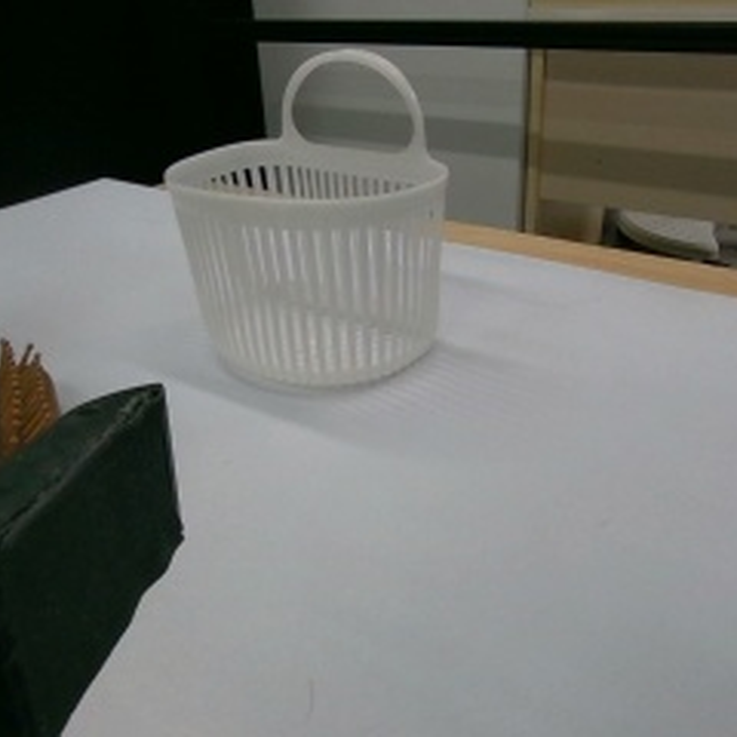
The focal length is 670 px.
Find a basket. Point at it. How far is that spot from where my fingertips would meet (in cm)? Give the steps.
Where the fingertips would meet: pixel (469, 406), depth: about 11.2 cm
Basket: pixel (314, 277), depth: about 28.9 cm
Forward = object depth - fingertip depth = 28.9 - 11.2 = 17.7 cm
Right of the fingertips: about -5.3 cm
Down from the fingertips: about -4.5 cm
Straight-line distance = sqrt(forward^2 + right^2 + down^2) = sqrt(17.7^2 + (-5.3)^2 + (-4.5)^2) = 19.0 cm
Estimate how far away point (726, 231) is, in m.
2.00
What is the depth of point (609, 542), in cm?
23.5
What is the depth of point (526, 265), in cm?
45.0
